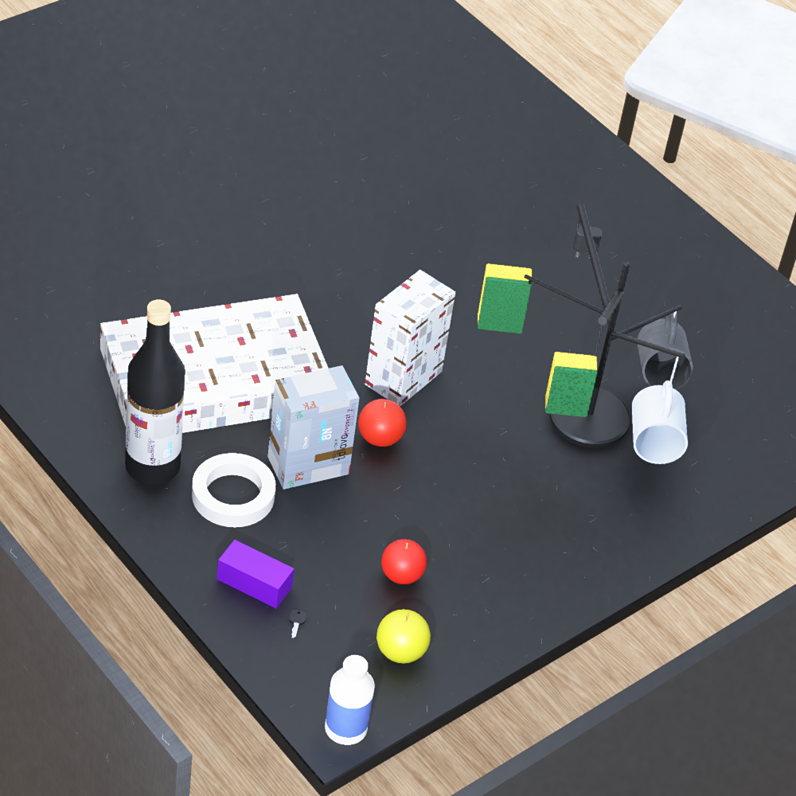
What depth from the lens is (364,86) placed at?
3.72 m

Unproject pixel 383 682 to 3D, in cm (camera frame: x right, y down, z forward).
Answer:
(-1.9, 36.5, 288.1)

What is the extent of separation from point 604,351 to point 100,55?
42.77 inches

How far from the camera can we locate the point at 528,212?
11.636ft

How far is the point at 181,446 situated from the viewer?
306.2 centimetres

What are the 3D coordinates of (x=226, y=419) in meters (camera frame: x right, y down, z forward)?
(-0.241, 0.030, 3.151)

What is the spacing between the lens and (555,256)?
348.1 cm

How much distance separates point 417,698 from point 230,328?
0.66 metres

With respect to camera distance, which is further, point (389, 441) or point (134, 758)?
point (389, 441)

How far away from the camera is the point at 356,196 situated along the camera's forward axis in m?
3.53

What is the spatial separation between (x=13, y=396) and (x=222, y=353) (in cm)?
30.0

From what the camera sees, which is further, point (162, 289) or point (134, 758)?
point (162, 289)

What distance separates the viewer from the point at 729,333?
3401 millimetres

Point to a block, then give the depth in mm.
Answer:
(255, 574), 2930 mm

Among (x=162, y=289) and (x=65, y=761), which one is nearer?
(x=65, y=761)

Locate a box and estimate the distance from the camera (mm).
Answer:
(409, 337), 3121 mm

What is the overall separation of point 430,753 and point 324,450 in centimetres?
84.9

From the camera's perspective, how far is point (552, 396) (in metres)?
3.04

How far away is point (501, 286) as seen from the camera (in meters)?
3.06
